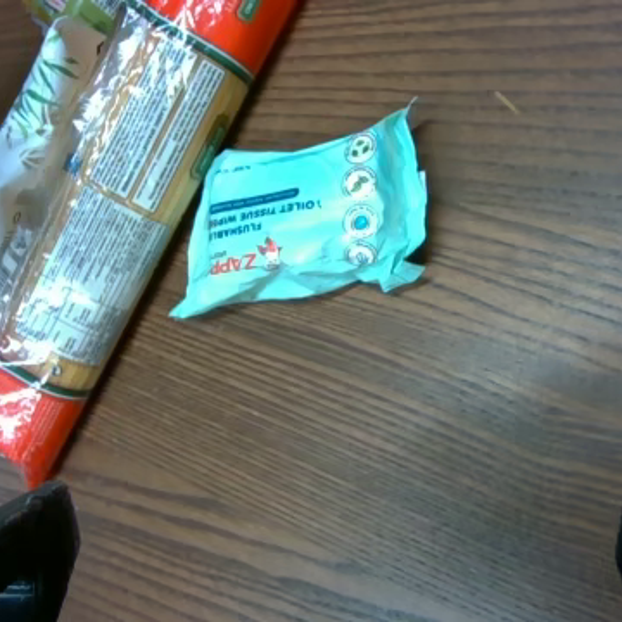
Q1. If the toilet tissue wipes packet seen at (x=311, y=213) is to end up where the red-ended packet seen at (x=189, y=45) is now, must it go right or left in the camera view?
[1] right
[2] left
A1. [2]

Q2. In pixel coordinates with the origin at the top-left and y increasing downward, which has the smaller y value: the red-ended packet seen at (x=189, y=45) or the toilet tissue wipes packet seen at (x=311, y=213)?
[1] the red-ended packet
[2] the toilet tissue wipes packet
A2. [1]

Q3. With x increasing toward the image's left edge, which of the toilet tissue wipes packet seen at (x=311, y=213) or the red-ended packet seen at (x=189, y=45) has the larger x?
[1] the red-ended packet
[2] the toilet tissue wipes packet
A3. [1]

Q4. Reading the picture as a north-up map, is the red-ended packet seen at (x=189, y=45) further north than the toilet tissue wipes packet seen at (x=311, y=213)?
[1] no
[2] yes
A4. [2]

